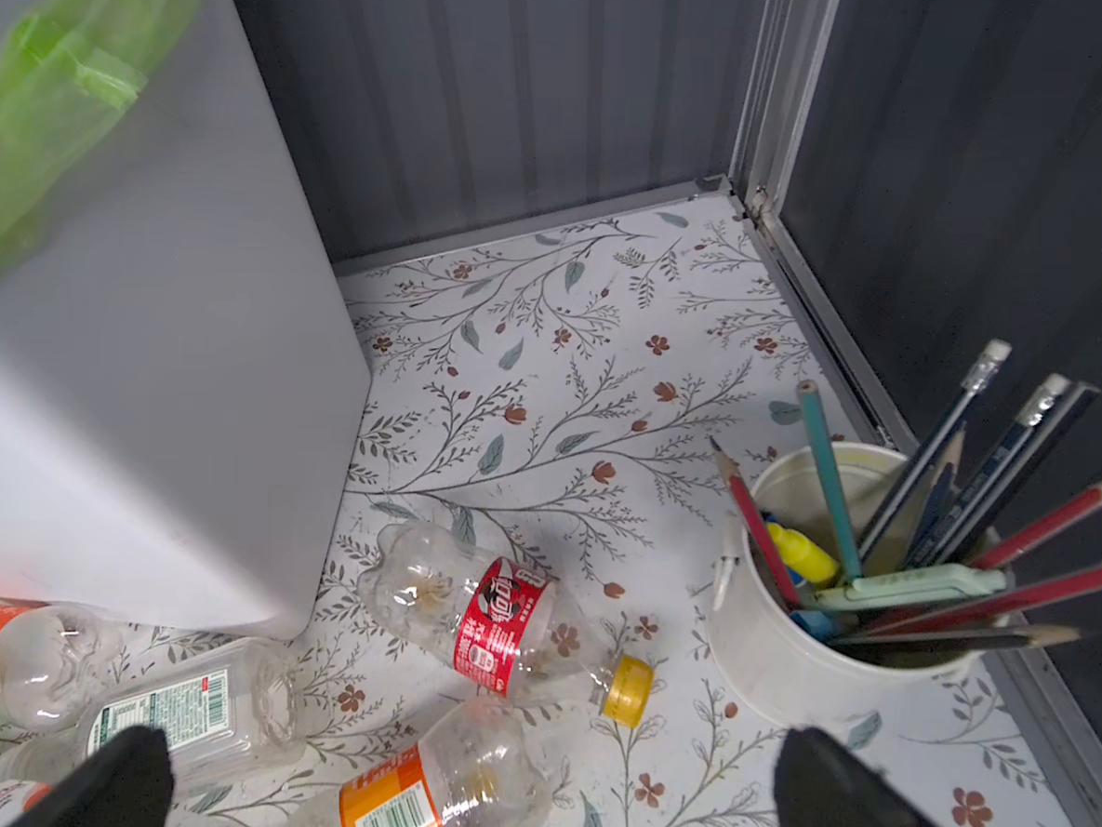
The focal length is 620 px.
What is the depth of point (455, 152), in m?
0.525
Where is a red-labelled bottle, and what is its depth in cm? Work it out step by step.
Position in the image: (498, 623)
Edge pixels: (377, 565), (648, 695)
Apparent span = √((648 − 377)² + (695 − 565)²) = 301 px
Physical span ≈ 15.8 cm
Distance = focal length × physical span ÷ apparent span = 620 × 15.8 ÷ 301 = 32.5 cm
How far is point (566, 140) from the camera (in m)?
0.532
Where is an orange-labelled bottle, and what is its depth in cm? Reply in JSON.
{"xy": [400, 826], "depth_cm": 27.5}
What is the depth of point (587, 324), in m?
0.483
